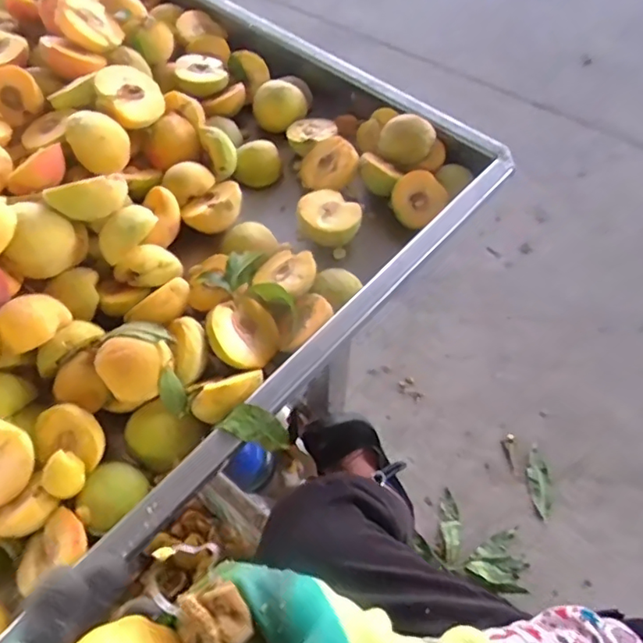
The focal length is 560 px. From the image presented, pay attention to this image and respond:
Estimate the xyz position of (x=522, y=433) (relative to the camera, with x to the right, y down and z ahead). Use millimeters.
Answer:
(337, 188, 945)

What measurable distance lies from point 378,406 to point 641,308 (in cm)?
59.3

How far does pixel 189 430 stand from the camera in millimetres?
453

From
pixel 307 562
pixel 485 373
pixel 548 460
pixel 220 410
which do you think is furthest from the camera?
pixel 485 373

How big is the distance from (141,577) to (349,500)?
15.71 inches

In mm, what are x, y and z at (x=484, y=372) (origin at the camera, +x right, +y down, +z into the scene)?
(290, 91, 1004)

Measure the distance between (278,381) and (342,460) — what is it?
1.121ft

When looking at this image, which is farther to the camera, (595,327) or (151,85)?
(595,327)

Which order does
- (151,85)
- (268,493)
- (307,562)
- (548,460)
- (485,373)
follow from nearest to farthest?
(307,562), (151,85), (268,493), (548,460), (485,373)

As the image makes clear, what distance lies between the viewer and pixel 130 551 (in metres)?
0.38

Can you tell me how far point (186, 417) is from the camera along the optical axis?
45.3cm

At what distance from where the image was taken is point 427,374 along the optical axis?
0.97 metres

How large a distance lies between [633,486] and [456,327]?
378 mm

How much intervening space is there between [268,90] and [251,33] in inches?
5.34

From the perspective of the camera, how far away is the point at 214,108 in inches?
27.27

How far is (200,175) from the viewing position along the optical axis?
58.8cm

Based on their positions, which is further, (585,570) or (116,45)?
(585,570)

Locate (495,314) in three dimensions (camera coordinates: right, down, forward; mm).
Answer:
(334, -13, 1079)

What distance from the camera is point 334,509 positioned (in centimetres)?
42.9

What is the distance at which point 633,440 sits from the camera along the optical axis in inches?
36.82

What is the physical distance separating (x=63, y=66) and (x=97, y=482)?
45.8cm

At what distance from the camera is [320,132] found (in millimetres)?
651

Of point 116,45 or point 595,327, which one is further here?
point 595,327
